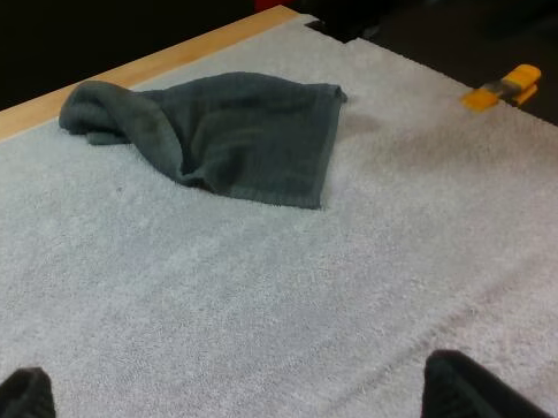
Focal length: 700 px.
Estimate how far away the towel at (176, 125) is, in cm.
70.0
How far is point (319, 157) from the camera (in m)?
0.66
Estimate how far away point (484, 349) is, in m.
0.49
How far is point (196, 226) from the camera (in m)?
0.59
